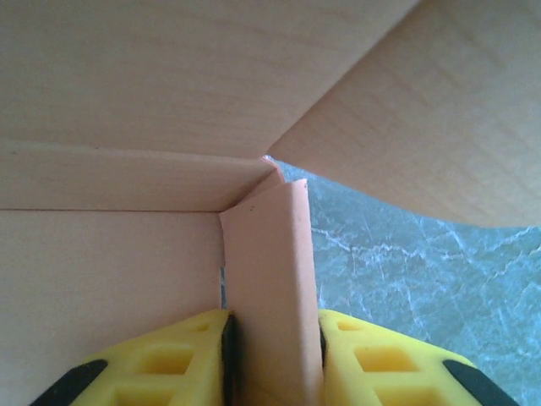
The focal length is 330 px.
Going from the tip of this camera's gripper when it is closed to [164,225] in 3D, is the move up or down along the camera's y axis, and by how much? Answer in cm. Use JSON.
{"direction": "up", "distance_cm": 2.8}

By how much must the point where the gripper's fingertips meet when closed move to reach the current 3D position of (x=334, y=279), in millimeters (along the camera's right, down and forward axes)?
(21, -7, 24)

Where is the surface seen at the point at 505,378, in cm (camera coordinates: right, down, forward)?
(9.0, 6.9, 12.7)

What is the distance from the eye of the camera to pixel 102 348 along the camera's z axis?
85 millimetres

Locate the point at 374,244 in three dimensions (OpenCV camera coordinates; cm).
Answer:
(3.8, 1.7, 12.6)

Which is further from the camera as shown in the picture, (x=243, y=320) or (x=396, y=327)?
(x=396, y=327)

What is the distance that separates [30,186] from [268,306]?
59mm

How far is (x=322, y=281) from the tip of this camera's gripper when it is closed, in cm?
2.8

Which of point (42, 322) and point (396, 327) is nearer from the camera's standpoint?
point (42, 322)

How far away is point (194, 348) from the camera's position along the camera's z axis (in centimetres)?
6.8

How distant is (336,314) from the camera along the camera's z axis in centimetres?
8.5

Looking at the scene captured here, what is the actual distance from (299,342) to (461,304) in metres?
0.099

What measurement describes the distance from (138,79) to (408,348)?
2.73 inches

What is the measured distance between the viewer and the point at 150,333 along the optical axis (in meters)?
0.073

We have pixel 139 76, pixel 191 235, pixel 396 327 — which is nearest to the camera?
pixel 139 76

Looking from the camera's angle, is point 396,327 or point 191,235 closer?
point 191,235

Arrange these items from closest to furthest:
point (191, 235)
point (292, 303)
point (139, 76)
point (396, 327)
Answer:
1. point (139, 76)
2. point (292, 303)
3. point (191, 235)
4. point (396, 327)

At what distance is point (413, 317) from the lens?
12.3cm

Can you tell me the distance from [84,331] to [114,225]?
2.8 cm

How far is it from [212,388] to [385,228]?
0.090 m

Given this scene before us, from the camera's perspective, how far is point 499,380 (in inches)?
4.98

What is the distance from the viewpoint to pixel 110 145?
60 mm

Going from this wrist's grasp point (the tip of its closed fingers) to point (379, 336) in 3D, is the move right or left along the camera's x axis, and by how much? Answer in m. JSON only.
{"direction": "right", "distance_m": 0.023}

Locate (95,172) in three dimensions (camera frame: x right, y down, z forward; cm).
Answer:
(-3.8, -0.6, 6.9)

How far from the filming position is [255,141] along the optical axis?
63 millimetres

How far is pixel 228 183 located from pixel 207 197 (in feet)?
0.038

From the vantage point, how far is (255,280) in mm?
77
